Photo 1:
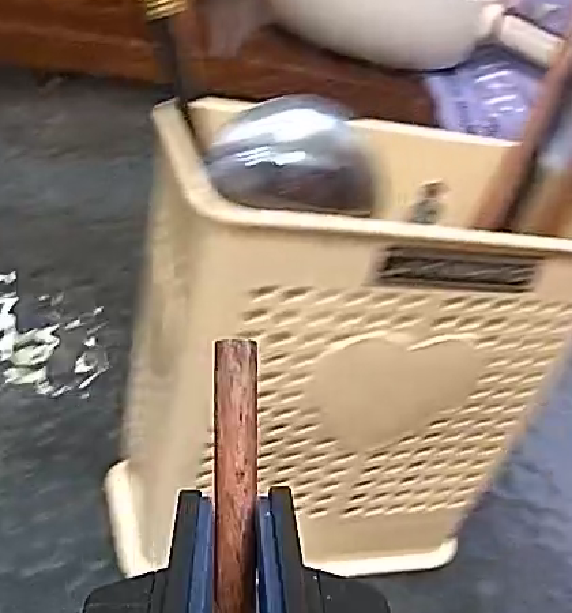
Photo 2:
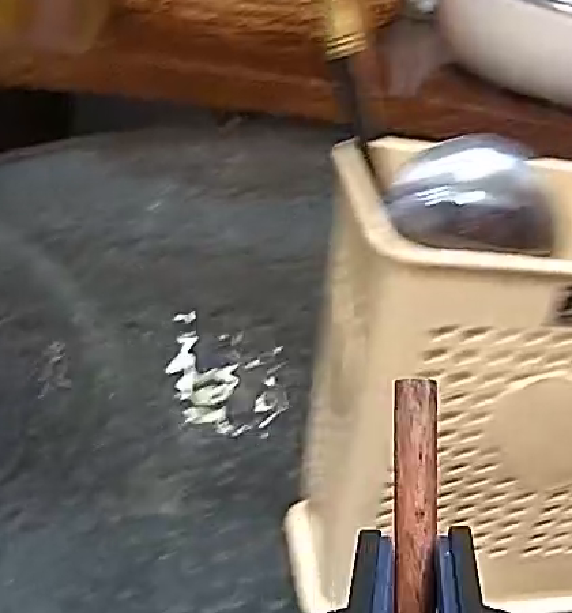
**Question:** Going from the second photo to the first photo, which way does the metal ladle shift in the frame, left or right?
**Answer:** left

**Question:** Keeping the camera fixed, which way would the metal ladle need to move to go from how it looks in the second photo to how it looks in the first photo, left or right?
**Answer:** left

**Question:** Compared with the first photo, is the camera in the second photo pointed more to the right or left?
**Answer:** left

